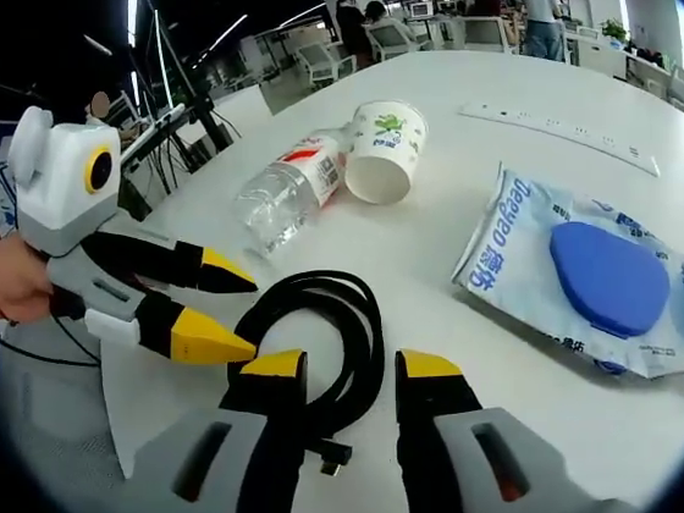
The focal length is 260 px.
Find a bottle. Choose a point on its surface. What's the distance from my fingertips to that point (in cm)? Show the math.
Where the fingertips would meet: at (366, 340), depth ~ 12.8 cm
Bottle: at (287, 194), depth ~ 19.8 cm
Forward = object depth - fingertip depth = 19.8 - 12.8 = 7.0 cm
Right of the fingertips ~ -5.7 cm
Down from the fingertips ~ -8.7 cm
Distance = sqrt(forward**2 + right**2 + down**2) = sqrt(7.0**2 + (-5.7)**2 + (-8.7)**2) = 12.5 cm
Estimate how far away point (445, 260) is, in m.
0.159
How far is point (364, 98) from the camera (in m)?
0.451
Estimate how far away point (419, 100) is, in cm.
36.8
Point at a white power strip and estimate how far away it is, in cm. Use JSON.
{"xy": [498, 112], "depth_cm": 27.4}
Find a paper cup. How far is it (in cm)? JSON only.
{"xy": [387, 128], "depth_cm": 19.0}
